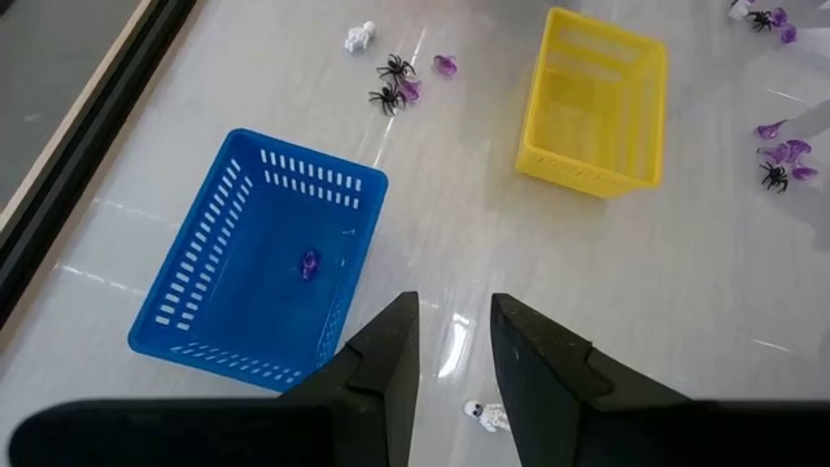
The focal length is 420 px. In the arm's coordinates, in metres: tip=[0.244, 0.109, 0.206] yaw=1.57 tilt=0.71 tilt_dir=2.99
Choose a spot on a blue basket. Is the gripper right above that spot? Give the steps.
Blue basket: at (237, 319)
Spot straight below the gripper: (398, 365)
Error right in the image ≈ -0.116 m
Error up in the image ≈ 0.030 m
Image right, in the arm's axes = (cos(yaw), sin(yaw)) = (cos(1.57), sin(1.57)) = (0.001, 1.000)
Image up, in the arm's axes = (-sin(yaw), cos(yaw)) = (-1.000, 0.001)
Move = error right * image right + error up * image up = -0.116 * (0.001, 1.000) + 0.030 * (-1.000, 0.001) = (-0.030, -0.116) m
New position = tip + move = (0.244, 0.109) + (-0.030, -0.116) = (0.214, -0.007) m
Length of the move = sqrt((-0.030)^2 + (-0.116)^2) = 0.120 m
Lined up (within 0.02 m)? 0.120 >= 0.02, so no
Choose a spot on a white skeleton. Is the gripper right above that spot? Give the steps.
White skeleton: at (488, 413)
Spot straight below the gripper: (398, 365)
Error right in the image ≈ 0.065 m
Error up in the image ≈ -0.034 m
Image right, in the arm's axes = (cos(yaw), sin(yaw)) = (cos(1.57), sin(1.57)) = (0.001, 1.000)
Image up, in the arm's axes = (-sin(yaw), cos(yaw)) = (-1.000, 0.001)
Move = error right * image right + error up * image up = 0.065 * (0.001, 1.000) + (-0.034) * (-1.000, 0.001) = (0.034, 0.065) m
New position = tip + move = (0.244, 0.109) + (0.034, 0.065) = (0.278, 0.174) m
Length of the move = sqrt(0.034^2 + 0.065^2) = 0.073 m
Lined up (within 0.02 m)? 0.073 >= 0.02, so no
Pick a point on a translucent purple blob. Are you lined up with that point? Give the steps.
Translucent purple blob: at (445, 62)
Spot straight below the gripper: (398, 365)
Error right in the image ≈ 0.041 m
Error up in the image ≈ 0.273 m
Image right, in the arm's axes = (cos(yaw), sin(yaw)) = (cos(1.57), sin(1.57)) = (0.001, 1.000)
Image up, in the arm's axes = (-sin(yaw), cos(yaw)) = (-1.000, 0.001)
Move = error right * image right + error up * image up = 0.041 * (0.001, 1.000) + 0.273 * (-1.000, 0.001) = (-0.273, 0.041) m
New position = tip + move = (0.244, 0.109) + (-0.273, 0.041) = (-0.029, 0.150) m
Length of the move = sqrt((-0.273)^2 + 0.041^2) = 0.276 m
Lined up (within 0.02 m)? 0.276 >= 0.02, so no
